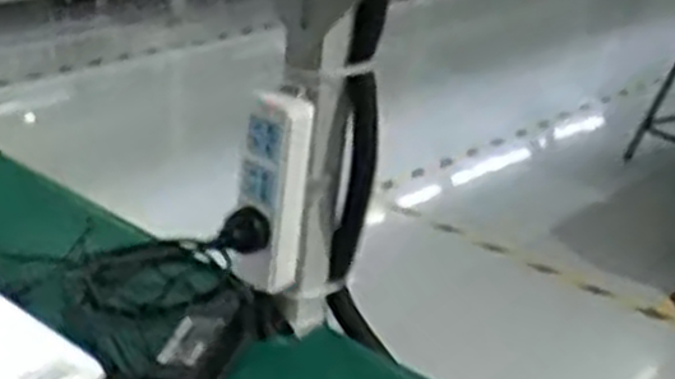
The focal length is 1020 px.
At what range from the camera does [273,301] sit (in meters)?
0.91

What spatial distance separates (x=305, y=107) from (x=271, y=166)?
5.6cm

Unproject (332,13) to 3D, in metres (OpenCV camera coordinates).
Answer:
(-0.005, -0.131, 0.780)

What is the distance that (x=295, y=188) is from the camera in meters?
0.84

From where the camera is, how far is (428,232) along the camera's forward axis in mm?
2871

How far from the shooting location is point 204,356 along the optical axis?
2.720 ft

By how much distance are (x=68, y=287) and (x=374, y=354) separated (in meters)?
0.28

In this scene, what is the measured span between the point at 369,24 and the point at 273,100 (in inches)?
3.73

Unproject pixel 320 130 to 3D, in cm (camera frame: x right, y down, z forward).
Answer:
(-1.4, -4.7, 83.2)

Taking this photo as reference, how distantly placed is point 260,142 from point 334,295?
0.585 ft

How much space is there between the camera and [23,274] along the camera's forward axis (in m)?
0.95

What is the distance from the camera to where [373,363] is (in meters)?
0.91

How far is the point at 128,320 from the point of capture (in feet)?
2.91

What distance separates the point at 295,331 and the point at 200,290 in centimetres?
10.2

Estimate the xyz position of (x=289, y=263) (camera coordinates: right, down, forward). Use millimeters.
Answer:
(-42, 63, 875)

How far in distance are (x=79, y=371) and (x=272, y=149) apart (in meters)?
0.24

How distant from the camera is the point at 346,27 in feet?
2.61

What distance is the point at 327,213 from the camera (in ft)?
2.87
